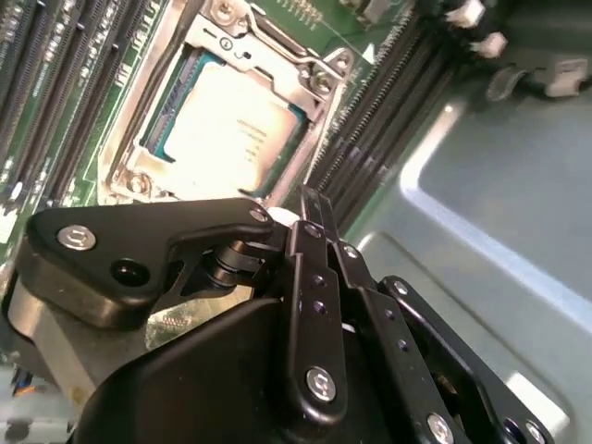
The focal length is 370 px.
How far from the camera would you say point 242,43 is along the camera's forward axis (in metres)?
0.127

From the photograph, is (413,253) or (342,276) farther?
(413,253)

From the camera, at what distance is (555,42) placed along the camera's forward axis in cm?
15.0

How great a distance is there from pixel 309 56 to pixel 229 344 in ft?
0.373

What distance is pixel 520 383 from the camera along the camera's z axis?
0.122 meters

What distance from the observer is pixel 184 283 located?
3.75 inches

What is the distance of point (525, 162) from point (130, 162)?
0.156 m

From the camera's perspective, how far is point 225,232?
95 mm

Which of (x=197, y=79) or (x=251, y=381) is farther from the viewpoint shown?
(x=197, y=79)

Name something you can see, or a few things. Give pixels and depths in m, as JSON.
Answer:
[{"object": "cpu", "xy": [232, 121], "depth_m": 0.139}]

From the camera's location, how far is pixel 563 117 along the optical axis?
14.2cm

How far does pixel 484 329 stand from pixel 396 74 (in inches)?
4.43

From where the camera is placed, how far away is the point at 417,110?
0.570 feet

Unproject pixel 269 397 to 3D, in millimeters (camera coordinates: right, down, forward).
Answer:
(-4, 31, 63)

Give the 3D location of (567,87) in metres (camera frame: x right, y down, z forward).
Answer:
(0.105, -0.052, 0.139)

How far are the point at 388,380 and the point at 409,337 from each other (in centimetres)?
1.7

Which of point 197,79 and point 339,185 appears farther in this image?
point 339,185

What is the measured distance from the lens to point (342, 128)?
0.166 meters
